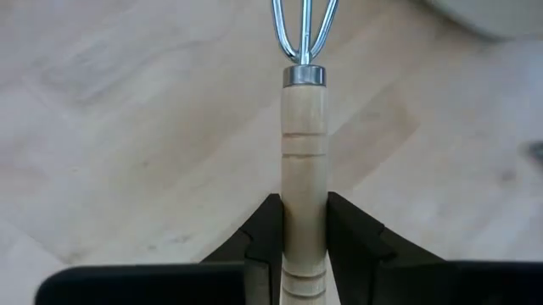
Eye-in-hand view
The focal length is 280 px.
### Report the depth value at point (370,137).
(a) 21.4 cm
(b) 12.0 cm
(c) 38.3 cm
a

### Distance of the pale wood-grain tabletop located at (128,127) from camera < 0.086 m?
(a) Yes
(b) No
b

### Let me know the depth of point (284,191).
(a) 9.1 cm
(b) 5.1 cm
a

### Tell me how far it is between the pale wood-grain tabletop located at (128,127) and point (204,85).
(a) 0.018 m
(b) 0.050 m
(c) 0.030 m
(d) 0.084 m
b

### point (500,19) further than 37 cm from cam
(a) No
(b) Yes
a

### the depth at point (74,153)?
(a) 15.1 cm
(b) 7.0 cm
a

